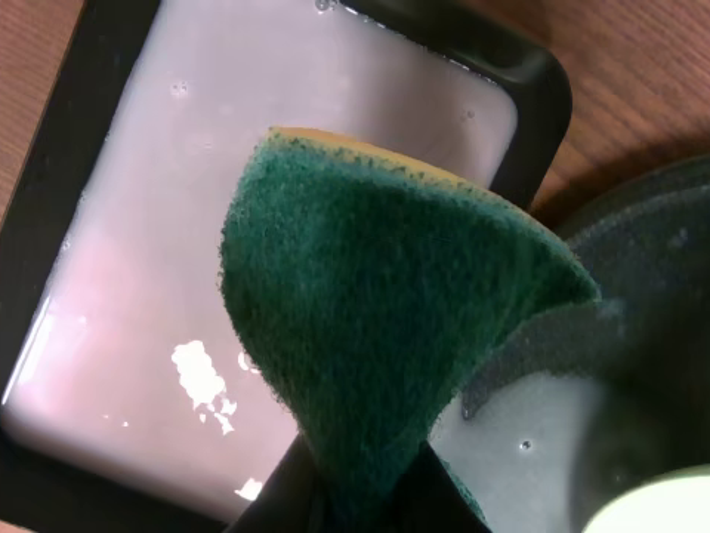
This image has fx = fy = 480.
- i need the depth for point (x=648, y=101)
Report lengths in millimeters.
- Relative to the camera, point (x=648, y=101) sits at a depth of 235 mm.
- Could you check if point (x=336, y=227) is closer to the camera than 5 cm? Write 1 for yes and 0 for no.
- 0
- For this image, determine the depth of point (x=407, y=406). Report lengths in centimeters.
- The estimated depth of point (x=407, y=406) from the camera is 6.8 cm.
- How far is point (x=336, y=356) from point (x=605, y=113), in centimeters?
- A straight line from point (x=336, y=356) to point (x=605, y=113) would be 22.8 cm long.
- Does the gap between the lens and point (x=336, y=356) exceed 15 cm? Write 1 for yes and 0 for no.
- 0
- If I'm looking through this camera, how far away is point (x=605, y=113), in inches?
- The distance from the camera to point (x=605, y=113) is 9.2 in.
